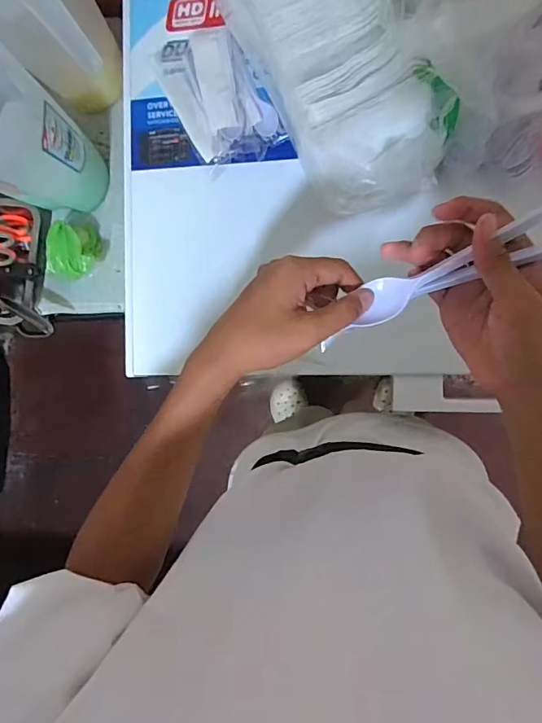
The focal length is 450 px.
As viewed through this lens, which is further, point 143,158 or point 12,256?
point 12,256

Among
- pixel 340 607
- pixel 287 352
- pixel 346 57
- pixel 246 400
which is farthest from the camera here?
pixel 246 400

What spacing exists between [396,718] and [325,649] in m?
0.046

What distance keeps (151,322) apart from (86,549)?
336mm

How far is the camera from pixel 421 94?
451mm

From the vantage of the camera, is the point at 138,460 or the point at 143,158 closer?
the point at 138,460

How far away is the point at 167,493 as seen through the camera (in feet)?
1.181

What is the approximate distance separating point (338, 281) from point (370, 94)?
24.1 centimetres

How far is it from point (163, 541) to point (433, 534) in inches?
8.07

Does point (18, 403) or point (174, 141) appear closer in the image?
point (174, 141)

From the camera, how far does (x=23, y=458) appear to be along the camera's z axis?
1513 millimetres

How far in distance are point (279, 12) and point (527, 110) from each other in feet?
0.911

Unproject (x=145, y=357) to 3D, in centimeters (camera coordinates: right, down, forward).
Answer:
(-17.0, -0.5, 61.4)

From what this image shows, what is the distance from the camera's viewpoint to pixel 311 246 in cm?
57.7

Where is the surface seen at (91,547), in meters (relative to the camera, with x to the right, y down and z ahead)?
(-0.134, 0.139, 0.338)

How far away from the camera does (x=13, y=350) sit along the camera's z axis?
150.8cm

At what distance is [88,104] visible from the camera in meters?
0.750

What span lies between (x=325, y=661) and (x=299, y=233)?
463 mm

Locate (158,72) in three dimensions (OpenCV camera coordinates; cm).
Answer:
(-14.5, -37.1, 58.3)

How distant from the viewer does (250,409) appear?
4.507ft

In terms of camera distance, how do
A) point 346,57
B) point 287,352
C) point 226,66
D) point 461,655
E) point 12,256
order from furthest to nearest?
1. point 12,256
2. point 226,66
3. point 346,57
4. point 287,352
5. point 461,655

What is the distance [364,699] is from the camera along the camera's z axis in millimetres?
208

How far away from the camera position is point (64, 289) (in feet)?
2.567
